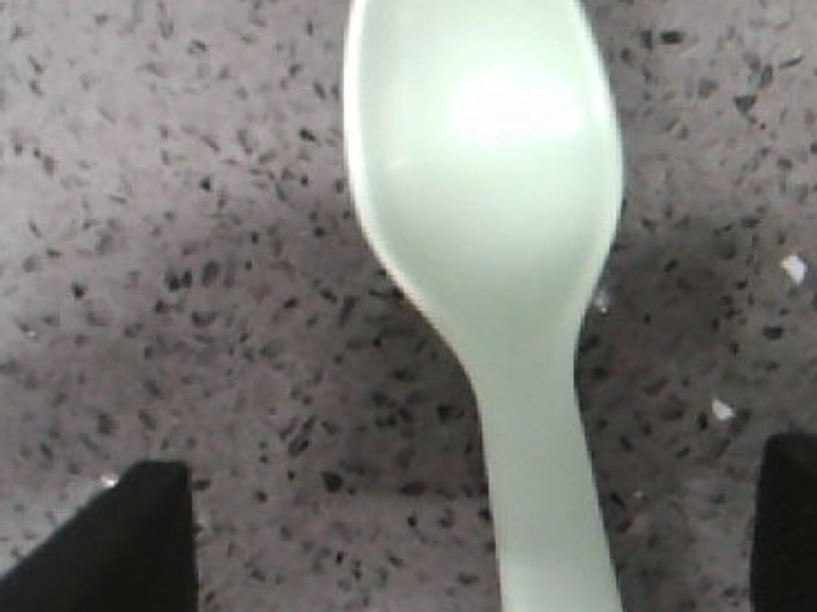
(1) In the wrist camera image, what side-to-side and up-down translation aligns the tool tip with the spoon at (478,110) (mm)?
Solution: right 2, then up 37
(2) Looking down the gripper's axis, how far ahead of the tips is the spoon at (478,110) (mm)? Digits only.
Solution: 33
